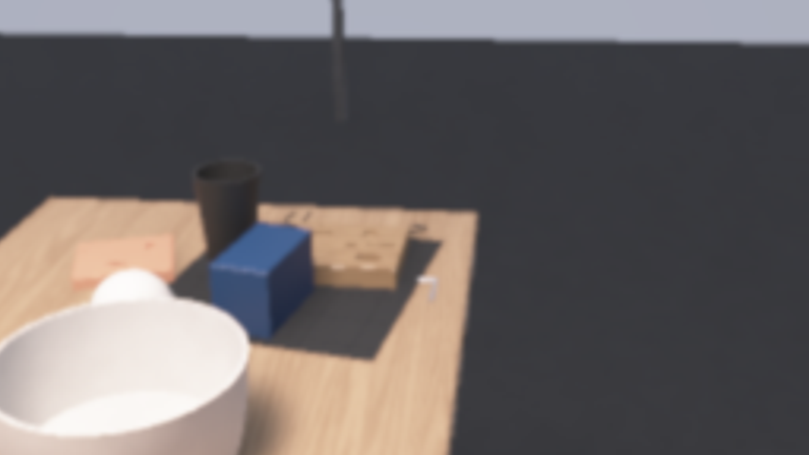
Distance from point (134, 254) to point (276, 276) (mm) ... 223 mm
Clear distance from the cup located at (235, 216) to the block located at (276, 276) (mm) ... 10 mm
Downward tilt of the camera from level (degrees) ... 23 deg
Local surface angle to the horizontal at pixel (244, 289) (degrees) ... 89 deg
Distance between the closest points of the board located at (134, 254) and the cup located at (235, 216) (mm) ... 35 mm
